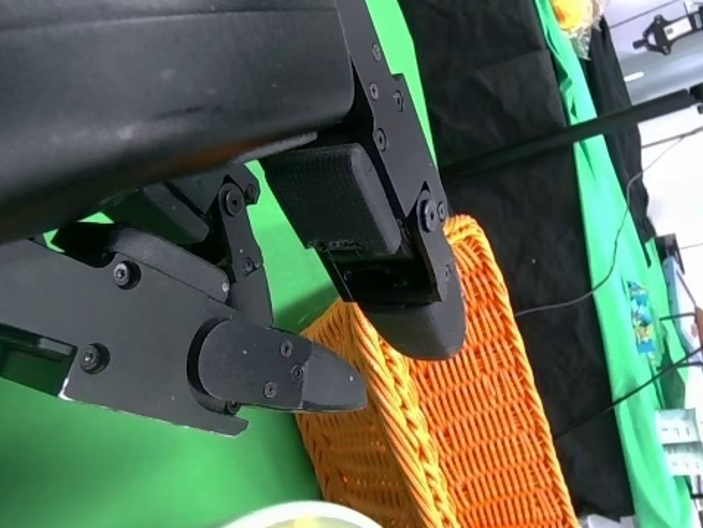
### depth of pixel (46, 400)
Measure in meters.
0.218 meters

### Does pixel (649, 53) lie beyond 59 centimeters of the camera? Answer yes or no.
Yes

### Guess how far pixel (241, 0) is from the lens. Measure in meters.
0.071 meters

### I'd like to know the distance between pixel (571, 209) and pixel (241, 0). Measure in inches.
31.9 inches

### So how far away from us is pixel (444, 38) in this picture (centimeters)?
82.5 centimeters

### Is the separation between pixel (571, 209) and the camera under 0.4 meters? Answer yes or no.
No

